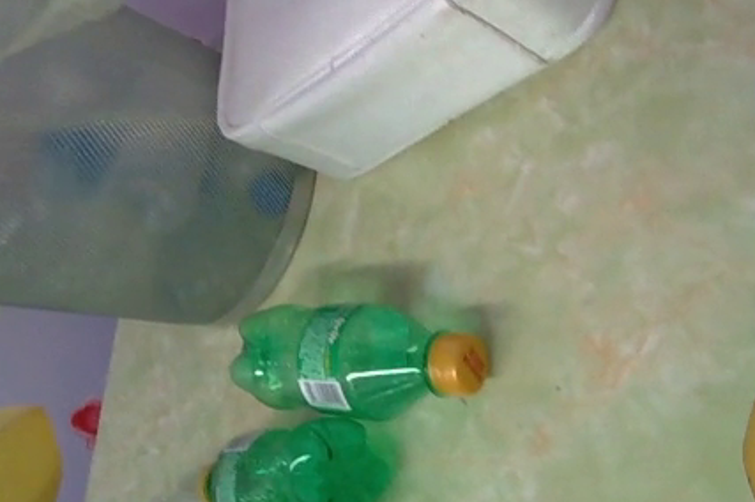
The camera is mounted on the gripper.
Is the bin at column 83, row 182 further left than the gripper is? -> yes
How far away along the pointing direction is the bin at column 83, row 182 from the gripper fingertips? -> Around 29.8 cm to go.
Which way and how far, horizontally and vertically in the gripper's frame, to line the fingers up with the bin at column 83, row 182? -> Move 18.3 cm left and 11.0 cm down.
